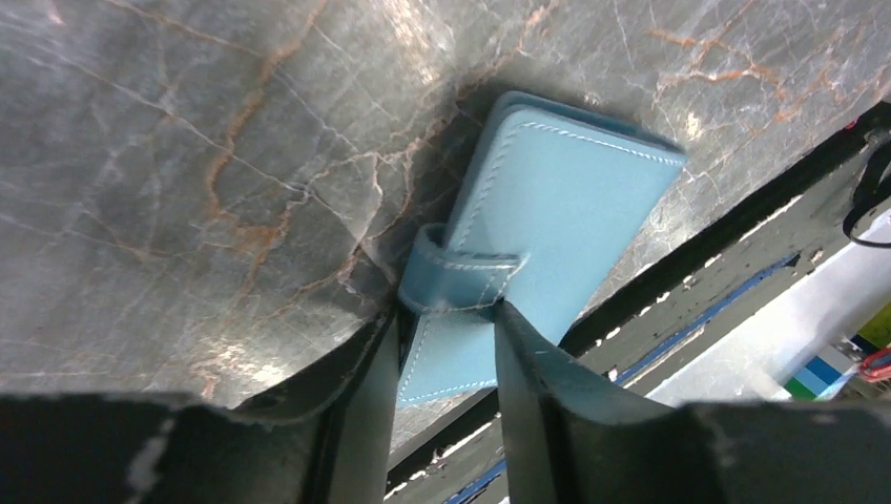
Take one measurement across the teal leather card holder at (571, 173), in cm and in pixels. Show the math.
True span ≈ 10.5 cm
Opposite edges: (432, 398), (600, 116)
Apparent span = √((600 − 432)² + (398 − 116)²) = 328 px
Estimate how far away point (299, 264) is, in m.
0.122
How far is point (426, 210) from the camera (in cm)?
13.1
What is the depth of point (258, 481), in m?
0.047
